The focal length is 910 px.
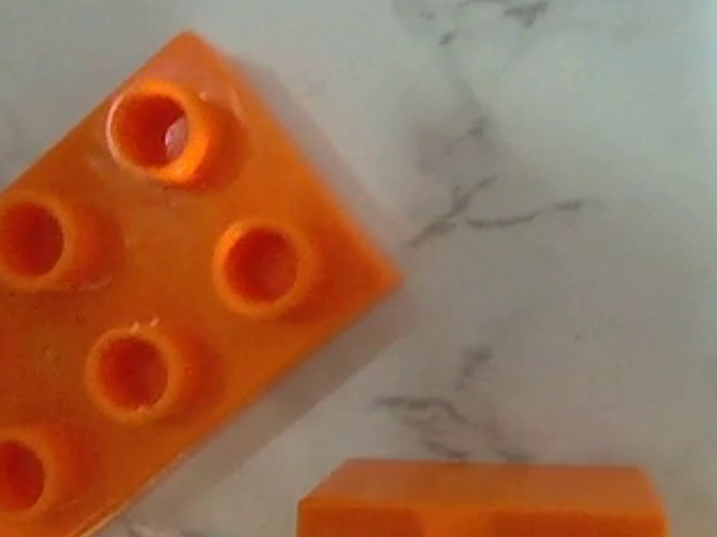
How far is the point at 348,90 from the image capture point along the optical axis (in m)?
0.097

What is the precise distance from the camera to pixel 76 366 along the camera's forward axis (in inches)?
3.54

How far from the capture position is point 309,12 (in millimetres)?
98

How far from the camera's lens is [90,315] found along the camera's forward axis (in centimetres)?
8.9

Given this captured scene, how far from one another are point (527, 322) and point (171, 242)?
36 millimetres

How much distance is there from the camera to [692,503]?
0.088 metres

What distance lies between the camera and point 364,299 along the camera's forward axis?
88mm

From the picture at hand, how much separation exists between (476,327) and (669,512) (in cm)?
2.8

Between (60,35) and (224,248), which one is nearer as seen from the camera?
(224,248)

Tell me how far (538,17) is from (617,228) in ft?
0.076

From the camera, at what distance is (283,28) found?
9.9cm

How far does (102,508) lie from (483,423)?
39 millimetres

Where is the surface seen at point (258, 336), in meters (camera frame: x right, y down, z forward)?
(-0.009, 0.007, 0.088)

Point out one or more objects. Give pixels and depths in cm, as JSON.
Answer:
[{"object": "flat orange eight-stud brick", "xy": [67, 343], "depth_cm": 9.0}]

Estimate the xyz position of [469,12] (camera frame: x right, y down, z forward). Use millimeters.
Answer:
(12, -26, 95)

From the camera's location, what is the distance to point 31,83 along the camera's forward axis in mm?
106
